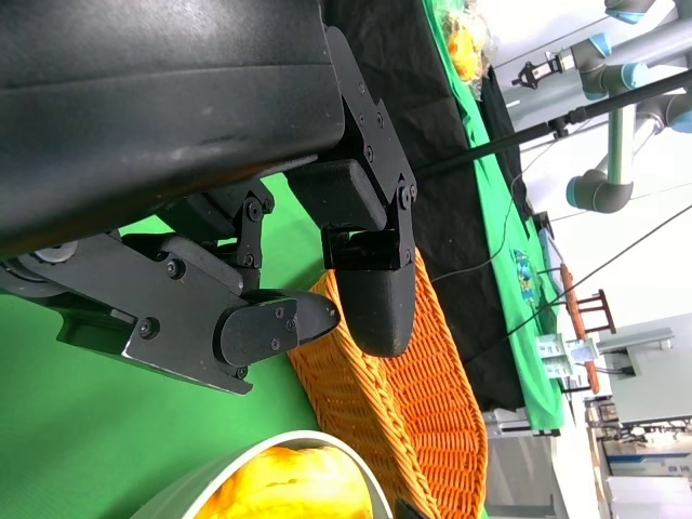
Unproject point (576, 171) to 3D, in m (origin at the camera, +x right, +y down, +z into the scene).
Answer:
(0.972, -0.388, 1.832)

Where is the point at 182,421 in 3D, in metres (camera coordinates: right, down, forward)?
(-0.108, 0.101, 0.265)

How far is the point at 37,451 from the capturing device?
0.198m

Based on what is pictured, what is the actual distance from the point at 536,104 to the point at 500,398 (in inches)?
43.06

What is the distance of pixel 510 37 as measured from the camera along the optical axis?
1380 mm

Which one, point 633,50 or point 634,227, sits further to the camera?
point 634,227

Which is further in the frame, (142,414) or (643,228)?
(643,228)

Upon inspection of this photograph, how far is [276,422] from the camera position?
33.4 cm

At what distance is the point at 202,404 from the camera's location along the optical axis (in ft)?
0.920

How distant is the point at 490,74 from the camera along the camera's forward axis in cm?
121.5

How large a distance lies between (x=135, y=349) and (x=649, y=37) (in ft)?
5.919

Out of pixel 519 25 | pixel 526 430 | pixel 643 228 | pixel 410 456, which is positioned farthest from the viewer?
pixel 643 228

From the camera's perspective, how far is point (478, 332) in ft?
3.288

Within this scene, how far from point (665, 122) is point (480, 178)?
103.2cm

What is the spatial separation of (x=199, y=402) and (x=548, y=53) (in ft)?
4.743

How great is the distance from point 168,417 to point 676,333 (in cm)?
170.0

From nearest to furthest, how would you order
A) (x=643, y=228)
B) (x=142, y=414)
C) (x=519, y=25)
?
(x=142, y=414) < (x=519, y=25) < (x=643, y=228)

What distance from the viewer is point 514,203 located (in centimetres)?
111.0

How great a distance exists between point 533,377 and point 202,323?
106.4cm

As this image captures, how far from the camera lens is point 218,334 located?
94 mm

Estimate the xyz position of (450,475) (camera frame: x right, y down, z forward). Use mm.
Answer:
(105, 234, 458)

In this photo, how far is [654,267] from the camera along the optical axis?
1.891 metres

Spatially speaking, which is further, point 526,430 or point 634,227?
point 634,227
